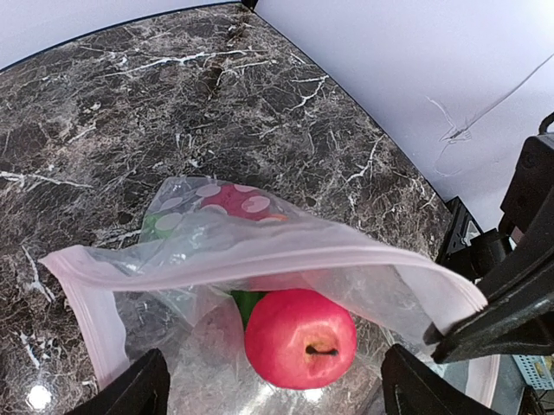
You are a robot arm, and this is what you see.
Q1. the depth at pixel (458, 239) in metres?
A1. 0.539 m.

Q2. From this vantage point, how far off is pixel (25, 127) in metres?
A2. 0.286 m.

Q3. How far away from the viewer does pixel (385, 11) sit in metres?
A3. 0.489 m.

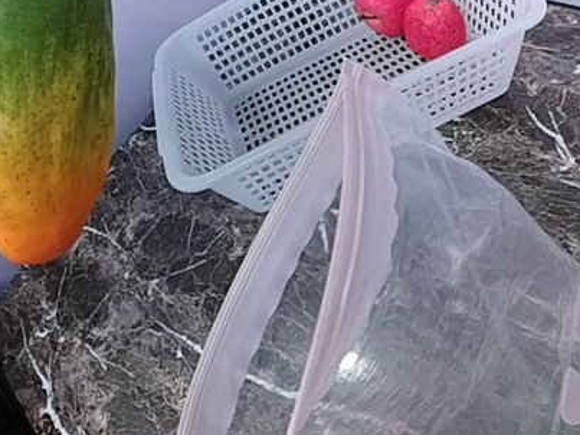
Q4. the depth at pixel (115, 213) in metres?
A4. 0.565 m.

Q5. From this vantage point, how far off is pixel (498, 18) in metres?
A5. 0.408 m.

Q6. How far away from the viewer does pixel (7, 23) sit in metres?
A6. 0.091 m.

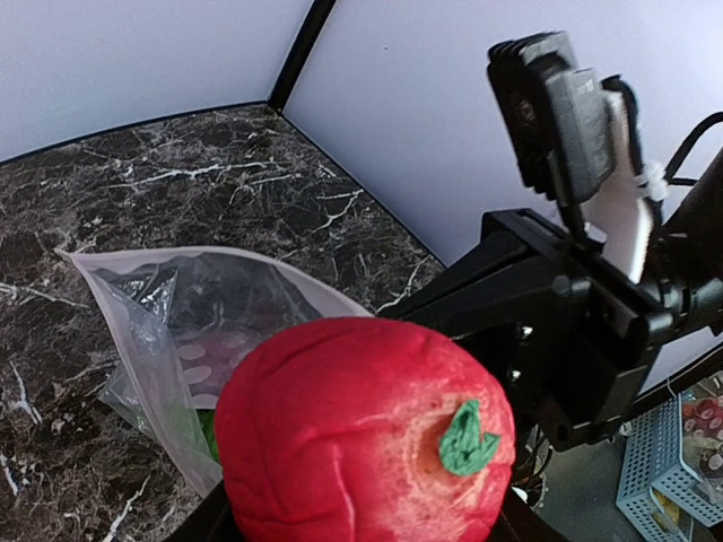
Q7. the depth at pixel (658, 224) in metres?
A7. 0.105 m.

Q8. From this vantage point, how far off is pixel (104, 433) in metres?
A8. 0.284 m.

Q9. How far away from the viewer does pixel (592, 101) sit in metres?
A9. 0.091 m.

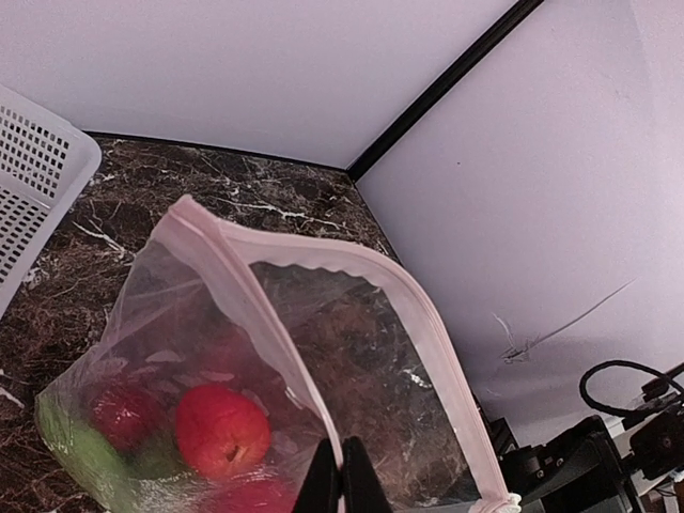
Q10. the depth at pixel (29, 115) in metres?
A10. 0.290 m.

Q11. From this vantage point, how far off is pixel (542, 321) in metres?
A11. 0.673 m.

Q12. How far away from the viewer does pixel (616, 107) sit in metres?
A12. 0.539 m.

